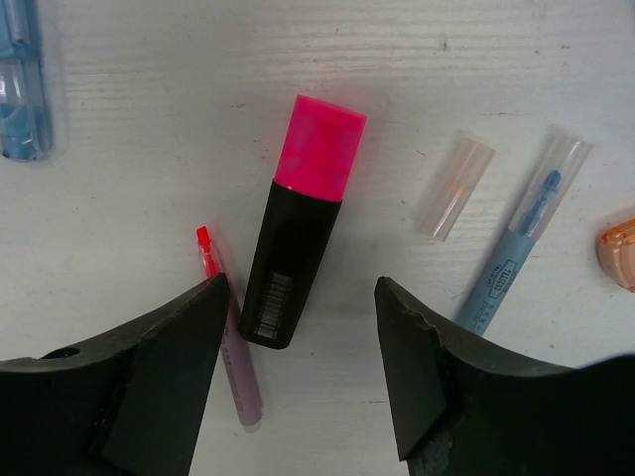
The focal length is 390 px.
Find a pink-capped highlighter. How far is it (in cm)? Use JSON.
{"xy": [299, 229], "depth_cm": 14.8}
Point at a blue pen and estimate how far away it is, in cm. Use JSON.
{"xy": [520, 238], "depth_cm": 14.8}
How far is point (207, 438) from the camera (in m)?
0.208
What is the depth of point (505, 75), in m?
0.138
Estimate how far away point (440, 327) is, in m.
0.095
